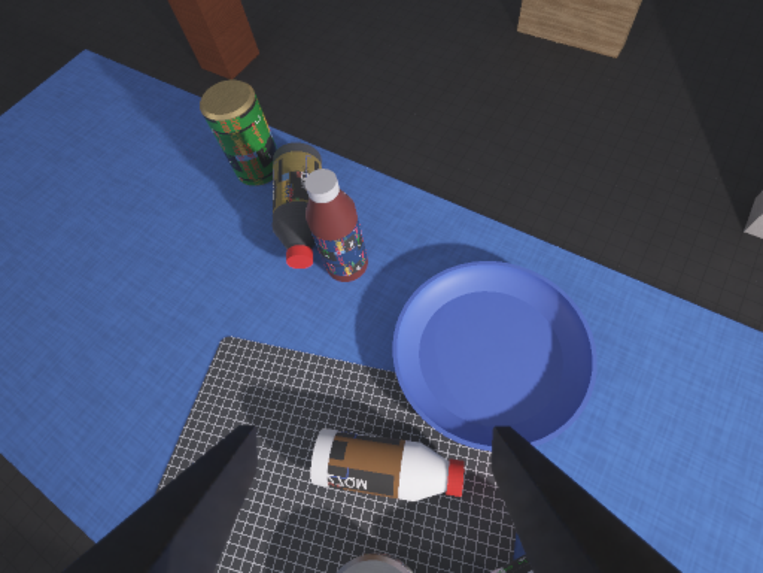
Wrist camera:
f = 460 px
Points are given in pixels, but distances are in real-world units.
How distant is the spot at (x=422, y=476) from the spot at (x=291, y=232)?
29.3 cm
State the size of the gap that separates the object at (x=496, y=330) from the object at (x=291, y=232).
11.9 cm
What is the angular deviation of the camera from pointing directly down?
28 deg
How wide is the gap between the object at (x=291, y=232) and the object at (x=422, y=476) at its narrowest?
18.8 cm
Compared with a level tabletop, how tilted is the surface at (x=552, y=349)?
0 deg
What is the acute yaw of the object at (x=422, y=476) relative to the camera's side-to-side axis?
9 deg
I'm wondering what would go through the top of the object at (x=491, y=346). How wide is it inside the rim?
19.2 cm
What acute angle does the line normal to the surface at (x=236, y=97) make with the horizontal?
90 deg
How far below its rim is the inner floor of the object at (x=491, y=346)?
2.1 cm
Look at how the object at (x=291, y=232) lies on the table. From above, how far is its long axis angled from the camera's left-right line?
84 deg
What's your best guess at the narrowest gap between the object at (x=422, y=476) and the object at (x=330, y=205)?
17.3 cm
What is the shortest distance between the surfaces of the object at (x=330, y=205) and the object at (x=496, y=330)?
7.2 cm
